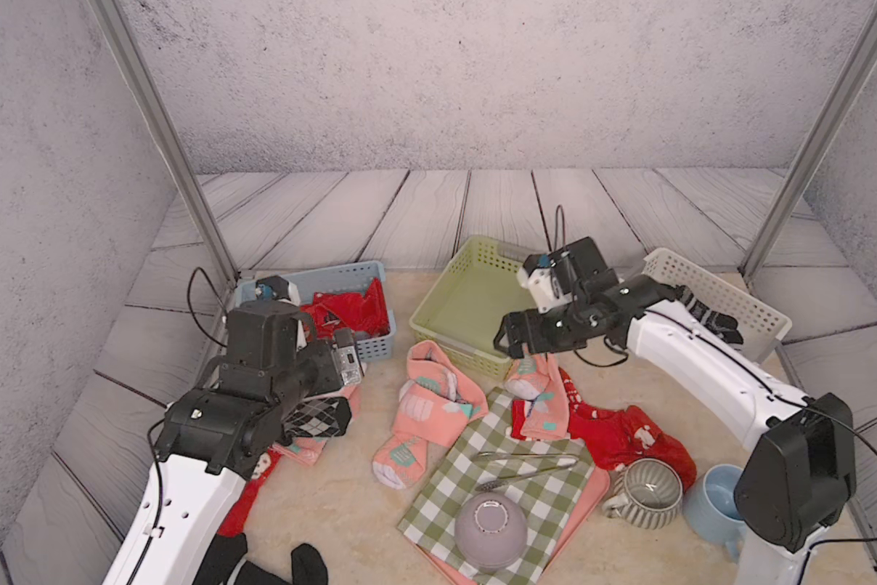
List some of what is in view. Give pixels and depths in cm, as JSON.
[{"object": "grey upturned bowl", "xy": [491, 530], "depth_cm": 79.8}, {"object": "green checkered cloth", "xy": [547, 477], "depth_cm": 91.4}, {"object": "pink tray", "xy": [594, 493], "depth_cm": 89.5}, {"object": "metal tongs", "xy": [549, 462], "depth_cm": 93.2}, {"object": "striped ceramic mug", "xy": [647, 493], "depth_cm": 90.0}, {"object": "red sock", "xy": [611, 442], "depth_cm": 91.6}]
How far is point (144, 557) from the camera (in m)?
0.412
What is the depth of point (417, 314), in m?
1.059
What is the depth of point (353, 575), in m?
0.829
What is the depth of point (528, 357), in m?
1.049
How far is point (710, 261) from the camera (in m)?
1.259
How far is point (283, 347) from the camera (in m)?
0.533
